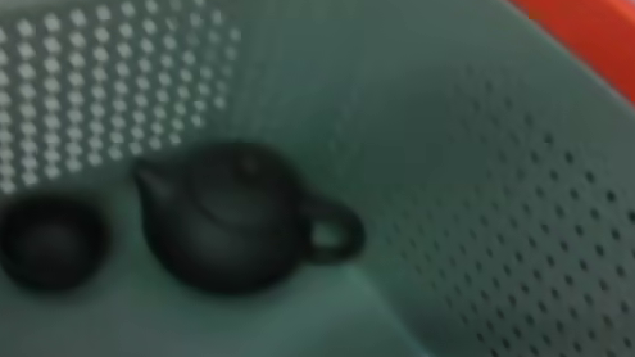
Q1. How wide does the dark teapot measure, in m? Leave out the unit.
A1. 0.082

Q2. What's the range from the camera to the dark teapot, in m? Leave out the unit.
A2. 0.337

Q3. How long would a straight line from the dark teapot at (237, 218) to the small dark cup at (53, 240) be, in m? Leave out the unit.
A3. 0.083

